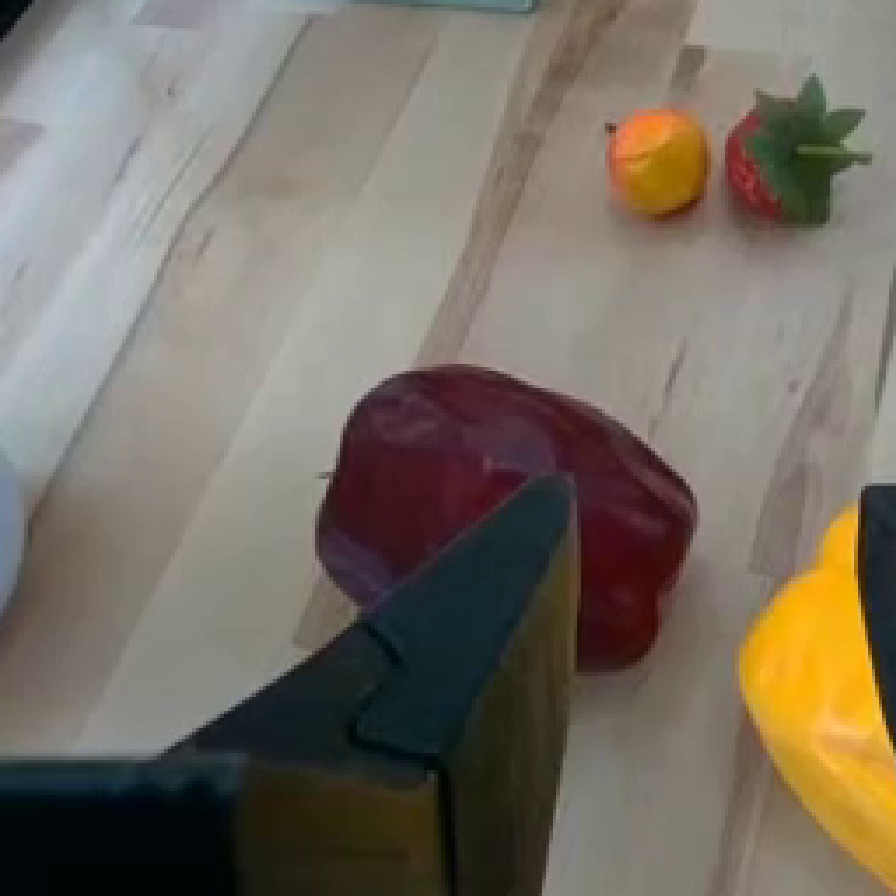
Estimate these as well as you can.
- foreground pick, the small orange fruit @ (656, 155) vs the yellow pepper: the yellow pepper
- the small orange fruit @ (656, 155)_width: 29 millimeters
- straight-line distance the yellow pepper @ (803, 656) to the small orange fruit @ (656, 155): 163 millimeters
